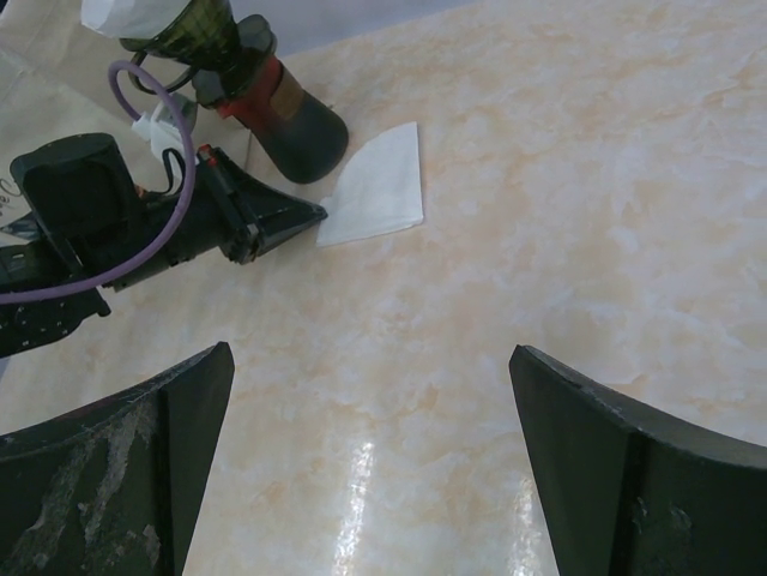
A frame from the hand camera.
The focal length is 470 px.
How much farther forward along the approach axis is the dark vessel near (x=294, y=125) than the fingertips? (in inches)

13.5

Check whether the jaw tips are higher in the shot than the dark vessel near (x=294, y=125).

no

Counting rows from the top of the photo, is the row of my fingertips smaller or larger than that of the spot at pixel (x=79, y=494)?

smaller

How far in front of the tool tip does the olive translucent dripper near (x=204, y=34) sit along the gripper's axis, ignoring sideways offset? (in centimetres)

31.2

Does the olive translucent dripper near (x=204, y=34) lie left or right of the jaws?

left

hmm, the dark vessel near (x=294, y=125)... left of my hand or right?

left

